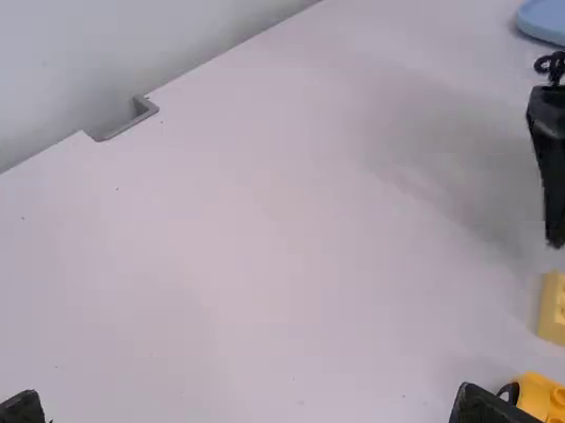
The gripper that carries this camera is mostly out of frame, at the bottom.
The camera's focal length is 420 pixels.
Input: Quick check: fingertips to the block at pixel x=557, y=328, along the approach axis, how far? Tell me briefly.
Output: 118 mm more.
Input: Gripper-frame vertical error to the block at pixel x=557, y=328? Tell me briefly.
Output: Shift 63 mm down.
